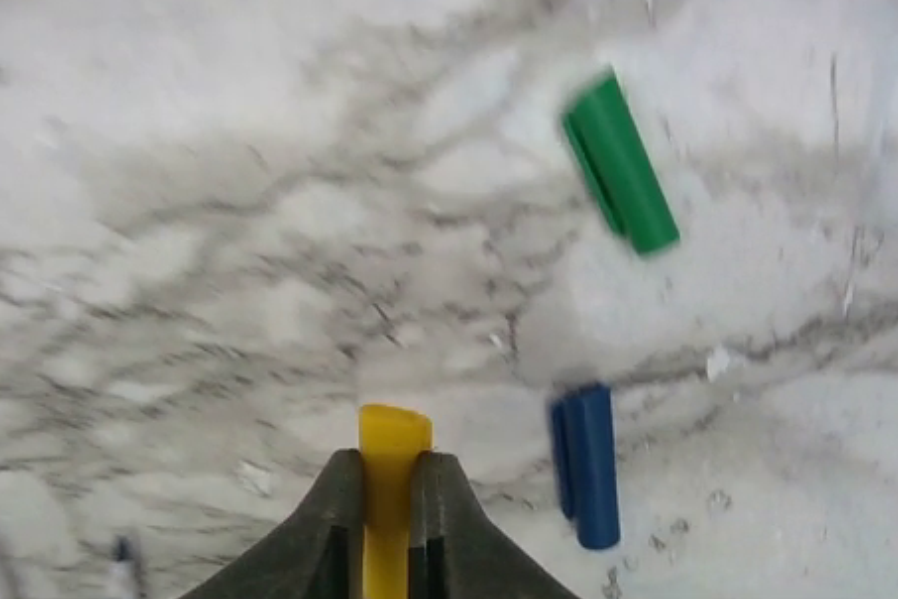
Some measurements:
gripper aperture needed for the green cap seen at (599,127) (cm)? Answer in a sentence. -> Measured across, the green cap seen at (599,127) comes to 1.5 centimetres.
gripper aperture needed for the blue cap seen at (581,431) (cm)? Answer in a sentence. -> Measured across, the blue cap seen at (581,431) comes to 1.5 centimetres.
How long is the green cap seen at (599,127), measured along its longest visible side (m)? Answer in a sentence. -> From one end to the other, the green cap seen at (599,127) is roughly 0.039 metres.
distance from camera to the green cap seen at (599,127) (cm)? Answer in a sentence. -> The estimated depth of the green cap seen at (599,127) from the camera is 17.4 centimetres.
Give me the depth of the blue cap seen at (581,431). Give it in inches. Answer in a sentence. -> The camera is separated from the blue cap seen at (581,431) by 7.5 inches.
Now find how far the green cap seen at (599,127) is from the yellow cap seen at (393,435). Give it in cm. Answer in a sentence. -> A straight line from the yellow cap seen at (393,435) to the green cap seen at (599,127) would be 8.6 centimetres long.
